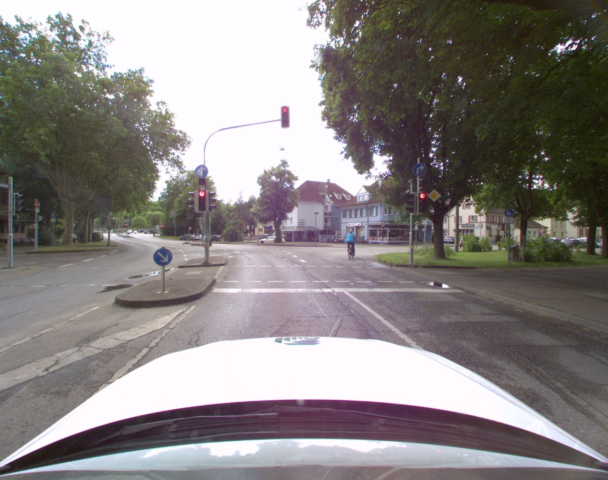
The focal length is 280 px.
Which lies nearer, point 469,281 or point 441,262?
point 469,281

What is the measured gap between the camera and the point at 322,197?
62.7 meters

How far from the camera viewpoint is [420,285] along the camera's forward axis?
838 centimetres

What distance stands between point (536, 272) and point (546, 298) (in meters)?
7.40

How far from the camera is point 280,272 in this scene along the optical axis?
10.6 metres

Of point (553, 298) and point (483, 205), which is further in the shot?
point (483, 205)

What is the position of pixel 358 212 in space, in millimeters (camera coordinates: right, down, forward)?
(10206, -5347, 53390)

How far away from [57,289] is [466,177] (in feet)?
56.8

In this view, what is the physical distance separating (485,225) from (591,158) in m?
49.1

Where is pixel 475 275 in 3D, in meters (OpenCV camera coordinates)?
(6.53, 1.32, 10.87)

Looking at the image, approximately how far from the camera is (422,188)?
16.5 metres

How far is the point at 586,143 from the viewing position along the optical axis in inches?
413

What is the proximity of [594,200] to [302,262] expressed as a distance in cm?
2260

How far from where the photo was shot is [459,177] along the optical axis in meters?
15.2

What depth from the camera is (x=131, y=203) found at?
4375cm

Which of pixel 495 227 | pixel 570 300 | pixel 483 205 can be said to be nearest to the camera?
pixel 570 300

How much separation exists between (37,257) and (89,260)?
5779 millimetres

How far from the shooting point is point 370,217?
49943mm

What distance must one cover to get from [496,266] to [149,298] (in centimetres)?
1557

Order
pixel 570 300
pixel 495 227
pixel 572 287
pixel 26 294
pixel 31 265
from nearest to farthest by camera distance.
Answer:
1. pixel 570 300
2. pixel 26 294
3. pixel 572 287
4. pixel 31 265
5. pixel 495 227

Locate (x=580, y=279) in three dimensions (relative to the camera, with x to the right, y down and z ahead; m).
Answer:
(9.90, 1.39, 10.38)

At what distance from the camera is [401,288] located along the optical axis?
7.80m

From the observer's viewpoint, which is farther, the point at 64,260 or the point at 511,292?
the point at 64,260
